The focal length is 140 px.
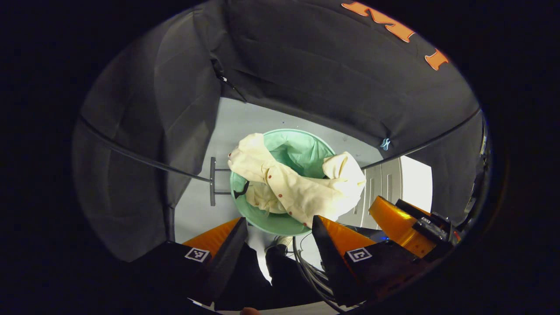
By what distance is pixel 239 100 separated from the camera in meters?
0.864

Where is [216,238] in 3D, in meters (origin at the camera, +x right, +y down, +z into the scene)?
(-0.057, 0.081, 0.098)

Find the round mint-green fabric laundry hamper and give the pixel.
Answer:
[280,218]

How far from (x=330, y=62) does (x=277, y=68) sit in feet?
0.908

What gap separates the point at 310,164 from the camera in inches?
21.88

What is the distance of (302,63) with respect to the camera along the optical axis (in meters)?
0.532

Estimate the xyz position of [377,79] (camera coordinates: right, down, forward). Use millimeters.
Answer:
(506, -472, 473)

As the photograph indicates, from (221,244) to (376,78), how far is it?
2.860ft

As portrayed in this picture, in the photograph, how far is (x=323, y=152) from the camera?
0.487 meters

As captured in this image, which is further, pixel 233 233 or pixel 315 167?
pixel 315 167

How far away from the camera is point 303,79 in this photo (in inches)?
24.98

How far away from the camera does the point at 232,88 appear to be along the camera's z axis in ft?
2.452

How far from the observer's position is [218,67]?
57.6cm

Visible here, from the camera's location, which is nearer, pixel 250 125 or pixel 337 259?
pixel 337 259

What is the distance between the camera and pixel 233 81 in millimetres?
730

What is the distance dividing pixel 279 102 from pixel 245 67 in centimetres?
34.8

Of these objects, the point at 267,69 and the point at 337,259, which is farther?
the point at 267,69

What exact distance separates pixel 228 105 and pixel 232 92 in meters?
0.103
